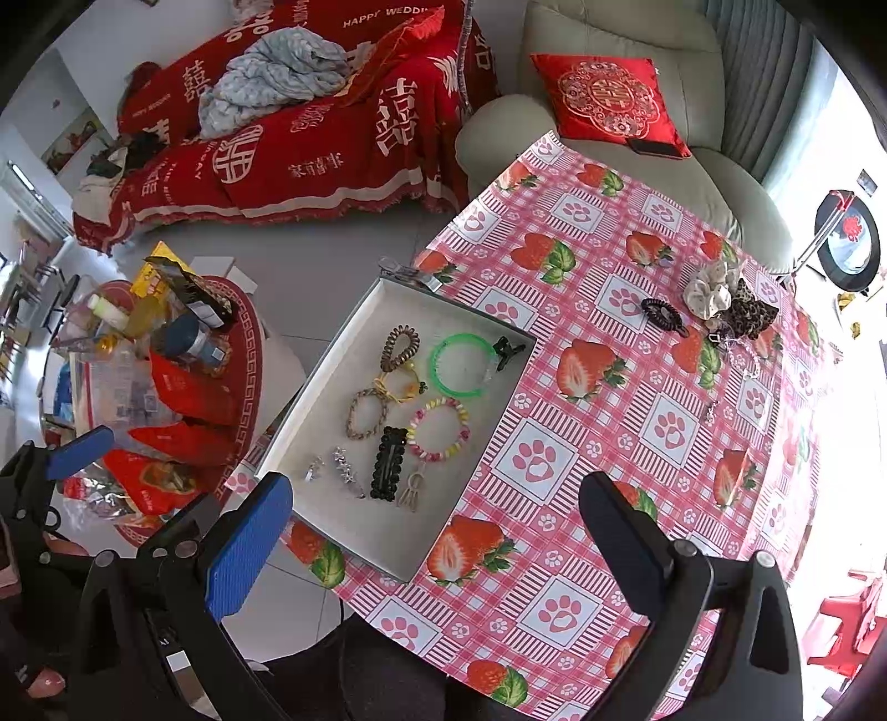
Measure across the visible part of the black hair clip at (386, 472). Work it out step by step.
True size: about 7.9 cm
Edges: (381, 499), (395, 427)
Size in the image = sqrt((395 - 381)^2 + (499 - 427)^2) = 73 px
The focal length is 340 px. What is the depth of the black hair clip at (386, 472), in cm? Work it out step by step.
Distance from the camera = focal length * true size / size in the image = 340 * 7.9 / 73 = 36.8 cm
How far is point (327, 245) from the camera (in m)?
1.202
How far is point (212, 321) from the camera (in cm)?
66.2
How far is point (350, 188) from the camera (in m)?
1.021
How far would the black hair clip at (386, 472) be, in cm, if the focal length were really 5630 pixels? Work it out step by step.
Distance from the camera = focal length * true size / size in the image = 5630 * 7.9 / 73 = 609.3 cm
